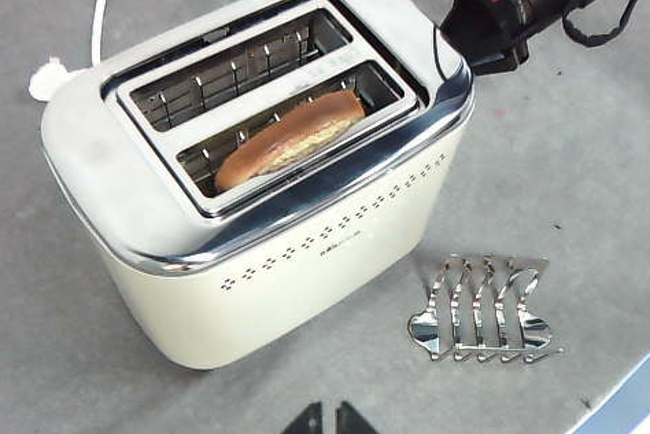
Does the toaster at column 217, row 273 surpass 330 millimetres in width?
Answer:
no
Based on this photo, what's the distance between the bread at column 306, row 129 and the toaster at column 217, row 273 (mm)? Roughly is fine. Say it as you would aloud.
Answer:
ninety-seven millimetres
